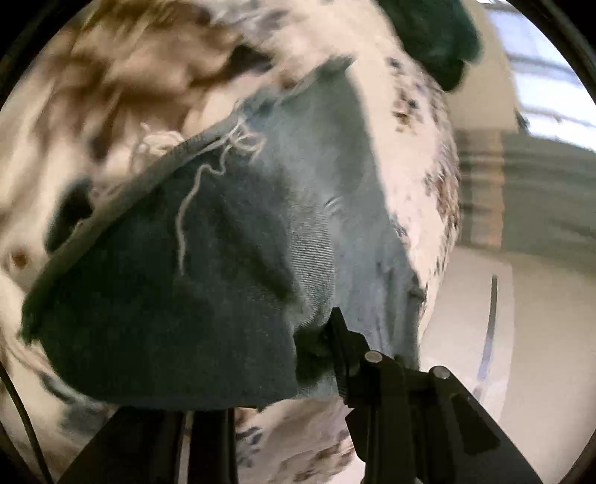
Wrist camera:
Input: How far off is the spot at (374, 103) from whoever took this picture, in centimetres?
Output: 33.5 centimetres.
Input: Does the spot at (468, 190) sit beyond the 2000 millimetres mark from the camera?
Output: No.
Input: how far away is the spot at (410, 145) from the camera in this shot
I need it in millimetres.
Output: 471 millimetres.
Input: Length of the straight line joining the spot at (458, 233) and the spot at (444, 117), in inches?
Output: 31.9 inches.
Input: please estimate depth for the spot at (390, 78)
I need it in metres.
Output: 0.391 metres.
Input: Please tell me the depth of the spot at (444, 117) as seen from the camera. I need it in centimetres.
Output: 83.4 centimetres.
